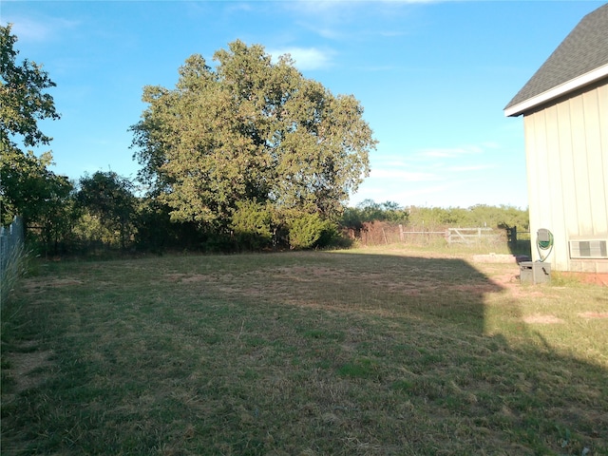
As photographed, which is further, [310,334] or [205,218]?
[205,218]

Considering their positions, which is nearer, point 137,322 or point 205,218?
point 137,322

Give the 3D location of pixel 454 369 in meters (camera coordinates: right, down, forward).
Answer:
(1.38, 1.30, 3.87)

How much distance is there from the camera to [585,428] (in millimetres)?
2721

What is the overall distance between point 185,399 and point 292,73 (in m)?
23.2

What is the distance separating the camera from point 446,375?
3715 mm

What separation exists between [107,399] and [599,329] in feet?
17.7

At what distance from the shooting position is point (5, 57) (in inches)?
597

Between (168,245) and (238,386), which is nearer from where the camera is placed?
(238,386)

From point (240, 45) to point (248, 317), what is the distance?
2156 cm

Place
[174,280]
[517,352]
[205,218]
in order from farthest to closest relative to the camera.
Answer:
[205,218] > [174,280] > [517,352]

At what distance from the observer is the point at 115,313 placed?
665 cm

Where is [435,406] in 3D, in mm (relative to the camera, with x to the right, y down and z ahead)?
(979, 1325, 3127)

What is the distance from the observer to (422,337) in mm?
4934

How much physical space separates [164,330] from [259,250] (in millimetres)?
16935

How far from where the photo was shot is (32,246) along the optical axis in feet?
52.1

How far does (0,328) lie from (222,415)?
11.6ft

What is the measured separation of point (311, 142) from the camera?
22781mm

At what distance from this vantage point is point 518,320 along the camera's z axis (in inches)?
225

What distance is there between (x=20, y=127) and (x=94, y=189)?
4.96 m

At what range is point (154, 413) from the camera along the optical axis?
3006 millimetres

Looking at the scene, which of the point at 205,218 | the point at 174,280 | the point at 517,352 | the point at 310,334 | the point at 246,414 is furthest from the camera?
the point at 205,218

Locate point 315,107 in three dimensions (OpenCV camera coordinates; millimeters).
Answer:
(699, -7077, 24750)
